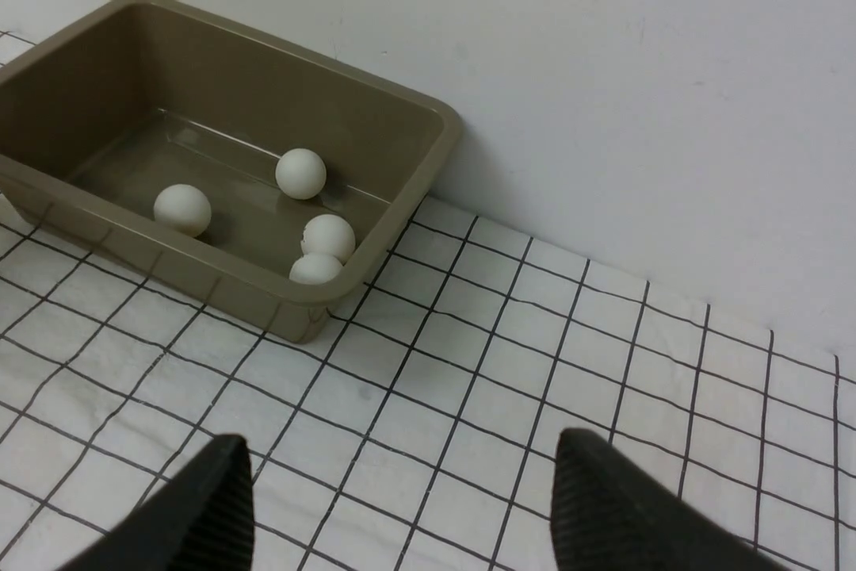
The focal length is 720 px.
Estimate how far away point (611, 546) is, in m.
0.094
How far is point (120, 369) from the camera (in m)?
0.460
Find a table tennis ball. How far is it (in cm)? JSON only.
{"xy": [181, 203], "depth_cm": 52.3}
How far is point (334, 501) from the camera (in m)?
0.418
